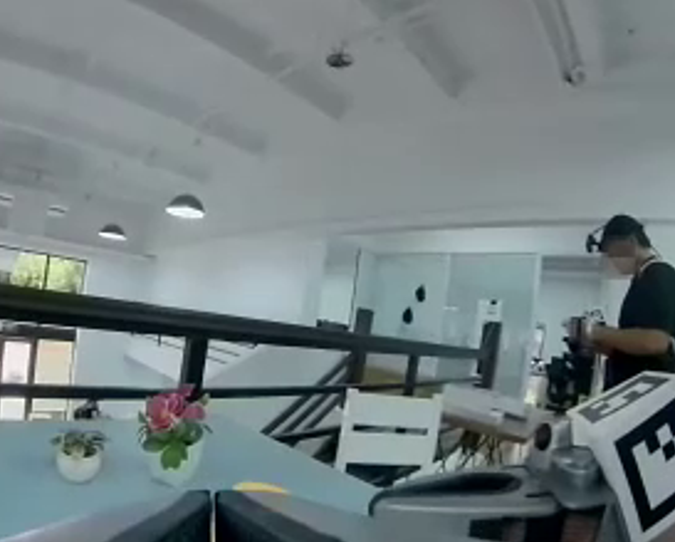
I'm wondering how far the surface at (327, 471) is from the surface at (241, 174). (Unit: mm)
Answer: about 5724 mm
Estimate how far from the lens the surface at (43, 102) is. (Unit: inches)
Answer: about 142.0 in
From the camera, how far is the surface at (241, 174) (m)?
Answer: about 5.861 m
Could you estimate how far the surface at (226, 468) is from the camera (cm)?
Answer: about 58.2 cm
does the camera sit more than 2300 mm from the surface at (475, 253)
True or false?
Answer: true
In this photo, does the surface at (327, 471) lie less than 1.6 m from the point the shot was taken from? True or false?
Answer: true
